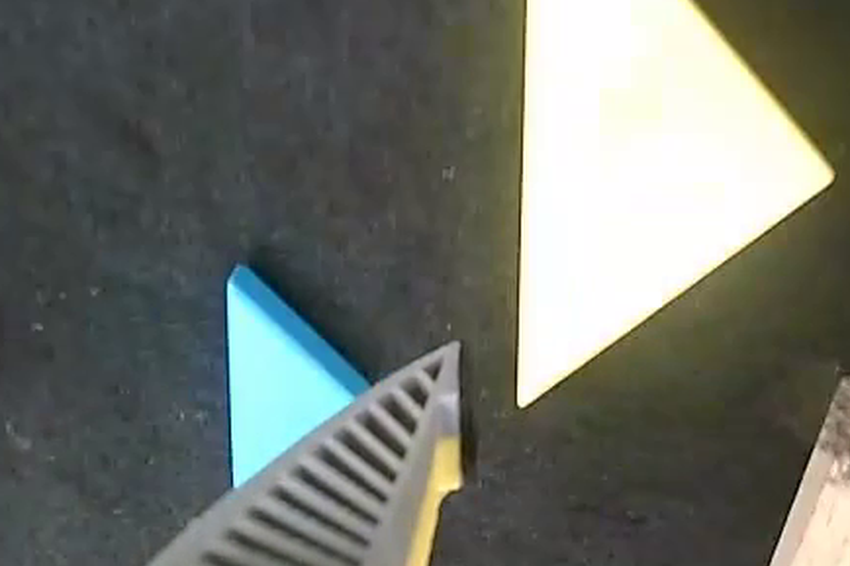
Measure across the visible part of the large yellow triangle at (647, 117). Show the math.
True size ≈ 4.0 cm
Opposite edges: (524, 115), (794, 121)
Size in pixels = √((794 - 524)² + (121 - 115)²) = 270 px
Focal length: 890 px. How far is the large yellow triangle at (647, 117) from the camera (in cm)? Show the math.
Distance = focal length × true size / size in pixels = 890 × 4.0 / 270 = 13.2 cm
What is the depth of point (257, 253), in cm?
14.7
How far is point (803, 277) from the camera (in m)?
0.148
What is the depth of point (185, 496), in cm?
17.5
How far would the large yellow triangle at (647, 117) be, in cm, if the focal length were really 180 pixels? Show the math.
Distance = focal length × true size / size in pixels = 180 × 4.0 / 270 = 2.7 cm
